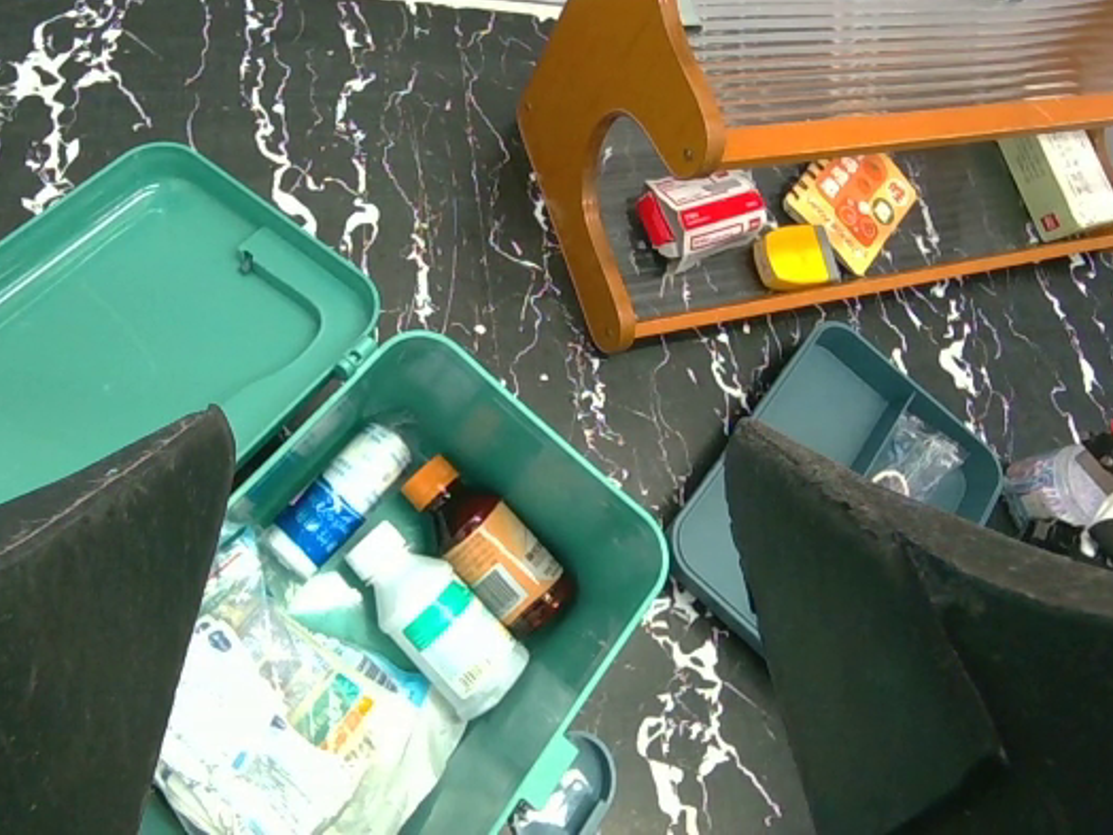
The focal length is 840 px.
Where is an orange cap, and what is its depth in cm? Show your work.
Location: (436, 474)
Edges: (409, 501), (448, 462)
Apparent size = sqrt((448 - 409)**2 + (501 - 462)**2) = 55 px
Actual size ~ 2.8 cm
Distance = focal length * actual size / apparent size = 840 * 2.8 / 55 = 42.8 cm
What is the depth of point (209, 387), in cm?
36.6
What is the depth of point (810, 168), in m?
0.608
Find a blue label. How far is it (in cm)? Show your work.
Location: (317, 521)
Edges: (296, 544), (342, 498)
Apparent size = sqrt((342 - 296)**2 + (544 - 498)**2) = 65 px
Actual size ~ 3.2 cm
Distance = focal length * actual size / apparent size = 840 * 3.2 / 65 = 41.4 cm
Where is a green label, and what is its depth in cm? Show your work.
Location: (430, 623)
Edges: (411, 642), (466, 587)
Apparent size = sqrt((466 - 411)**2 + (642 - 587)**2) = 78 px
Actual size ~ 3.6 cm
Distance = focal length * actual size / apparent size = 840 * 3.6 / 78 = 38.8 cm
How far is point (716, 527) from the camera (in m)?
0.500
